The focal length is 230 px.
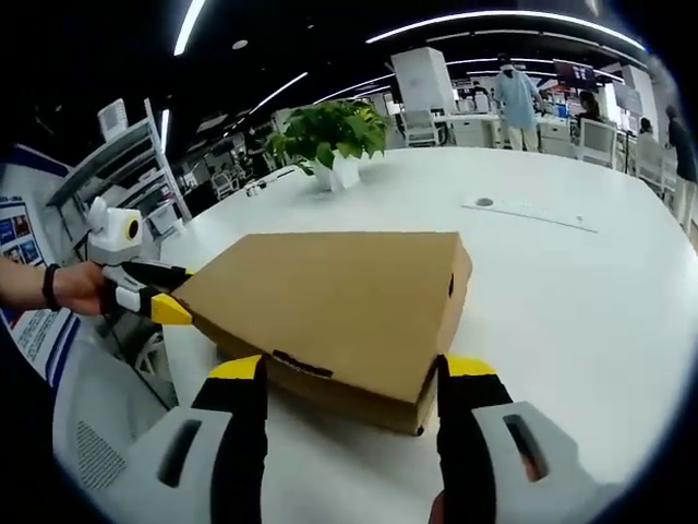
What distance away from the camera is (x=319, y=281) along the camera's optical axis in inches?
6.38

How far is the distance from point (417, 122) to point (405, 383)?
11.022ft

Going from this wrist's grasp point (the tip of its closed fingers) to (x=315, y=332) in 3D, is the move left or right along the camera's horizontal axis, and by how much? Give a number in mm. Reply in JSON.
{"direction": "left", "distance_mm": 30}

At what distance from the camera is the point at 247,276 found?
0.653 ft

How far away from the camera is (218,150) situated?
5.249m

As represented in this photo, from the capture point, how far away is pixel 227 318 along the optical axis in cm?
15.5

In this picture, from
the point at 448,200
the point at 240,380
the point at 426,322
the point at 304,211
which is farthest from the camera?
the point at 304,211

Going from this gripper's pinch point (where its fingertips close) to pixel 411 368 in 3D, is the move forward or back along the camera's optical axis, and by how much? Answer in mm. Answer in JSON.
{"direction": "back", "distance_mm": 39}

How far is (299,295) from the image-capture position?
155 mm

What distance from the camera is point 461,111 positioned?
3969 mm

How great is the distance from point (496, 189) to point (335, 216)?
0.390 metres

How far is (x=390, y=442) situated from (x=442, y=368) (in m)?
0.109

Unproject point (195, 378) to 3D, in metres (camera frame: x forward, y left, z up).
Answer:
(0.233, 0.214, -0.167)

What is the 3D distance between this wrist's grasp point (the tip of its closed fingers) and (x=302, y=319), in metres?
0.044

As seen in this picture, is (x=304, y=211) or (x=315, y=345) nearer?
(x=315, y=345)

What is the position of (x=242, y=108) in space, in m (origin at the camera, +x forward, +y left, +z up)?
(4.892, 2.989, 4.155)

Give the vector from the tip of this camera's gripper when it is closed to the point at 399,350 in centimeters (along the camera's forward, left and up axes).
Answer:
(-3.0, -1.1, 1.3)

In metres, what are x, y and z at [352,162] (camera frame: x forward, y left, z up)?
(0.695, -0.008, 0.308)

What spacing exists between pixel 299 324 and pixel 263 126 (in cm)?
710.0

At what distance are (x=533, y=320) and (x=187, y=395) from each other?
1.415 feet

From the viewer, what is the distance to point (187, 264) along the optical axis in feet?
1.992

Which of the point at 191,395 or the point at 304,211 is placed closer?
the point at 191,395

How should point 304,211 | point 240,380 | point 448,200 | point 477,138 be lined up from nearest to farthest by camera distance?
point 240,380 < point 448,200 < point 304,211 < point 477,138

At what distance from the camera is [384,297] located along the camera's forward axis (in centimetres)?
13.1

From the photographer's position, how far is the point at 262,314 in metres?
0.147

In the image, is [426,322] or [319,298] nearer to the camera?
[426,322]

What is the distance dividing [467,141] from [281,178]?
2.481 meters
